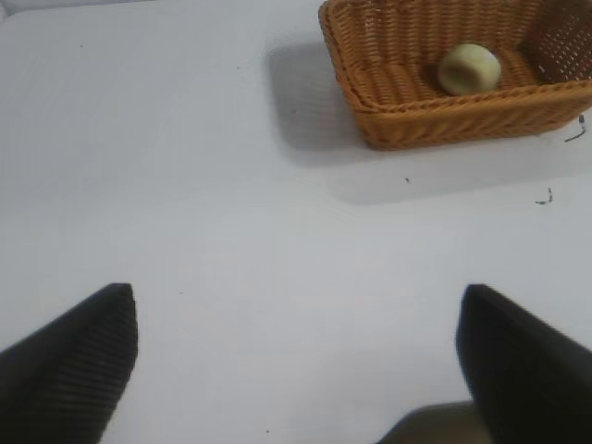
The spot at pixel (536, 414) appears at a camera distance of 89 mm.
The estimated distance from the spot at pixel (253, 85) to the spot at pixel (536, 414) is 462 mm.
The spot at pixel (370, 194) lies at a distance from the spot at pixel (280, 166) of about 87 mm.
